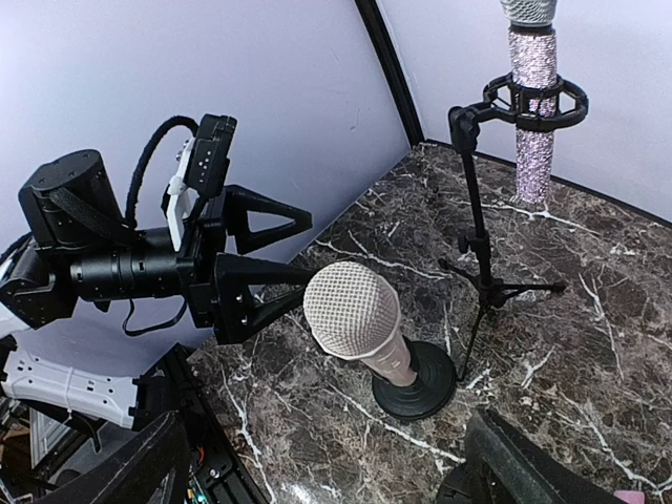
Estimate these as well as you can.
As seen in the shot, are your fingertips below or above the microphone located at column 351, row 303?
Below.
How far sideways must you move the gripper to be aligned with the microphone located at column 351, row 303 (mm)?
11 mm to the right.
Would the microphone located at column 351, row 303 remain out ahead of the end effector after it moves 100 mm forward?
No.
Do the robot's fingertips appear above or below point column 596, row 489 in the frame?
Above.
